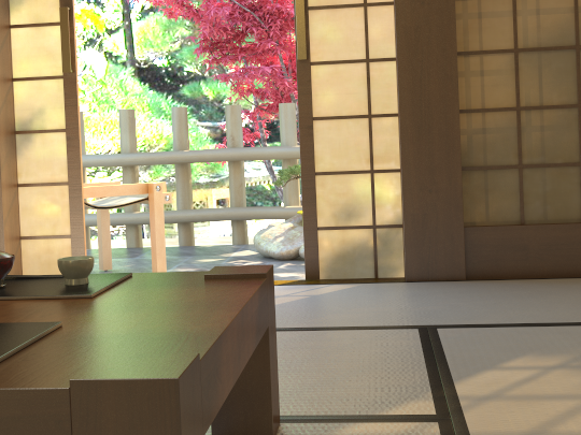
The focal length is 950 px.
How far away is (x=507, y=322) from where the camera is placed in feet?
10.3

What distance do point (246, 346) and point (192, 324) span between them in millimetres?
197

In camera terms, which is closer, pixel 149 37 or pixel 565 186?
pixel 565 186

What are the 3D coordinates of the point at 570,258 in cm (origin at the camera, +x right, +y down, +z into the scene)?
(119, 17, 411)

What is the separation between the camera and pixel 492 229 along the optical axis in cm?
413

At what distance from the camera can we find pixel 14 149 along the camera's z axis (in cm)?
442

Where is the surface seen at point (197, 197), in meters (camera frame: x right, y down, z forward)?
(-1.03, -0.23, 10.50)

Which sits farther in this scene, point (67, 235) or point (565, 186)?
point (67, 235)

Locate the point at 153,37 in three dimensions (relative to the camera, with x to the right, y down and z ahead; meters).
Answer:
(-1.50, -1.98, 10.32)

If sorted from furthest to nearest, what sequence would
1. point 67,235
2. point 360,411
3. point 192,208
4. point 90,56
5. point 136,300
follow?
point 90,56, point 192,208, point 67,235, point 360,411, point 136,300

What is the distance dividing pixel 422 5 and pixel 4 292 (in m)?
2.67

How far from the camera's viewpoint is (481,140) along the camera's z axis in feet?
13.6

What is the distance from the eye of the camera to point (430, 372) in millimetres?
2528

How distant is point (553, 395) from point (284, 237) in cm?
385

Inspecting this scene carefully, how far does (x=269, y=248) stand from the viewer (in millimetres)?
5987

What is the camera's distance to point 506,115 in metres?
4.13

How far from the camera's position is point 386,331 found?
10.1 feet

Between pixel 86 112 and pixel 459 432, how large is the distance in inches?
345

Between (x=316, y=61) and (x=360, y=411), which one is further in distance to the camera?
(x=316, y=61)

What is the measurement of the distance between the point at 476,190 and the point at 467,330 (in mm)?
1240

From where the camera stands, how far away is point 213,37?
7.39 meters

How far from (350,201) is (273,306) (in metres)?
2.30

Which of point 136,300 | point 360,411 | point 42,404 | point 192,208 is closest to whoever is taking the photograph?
point 42,404
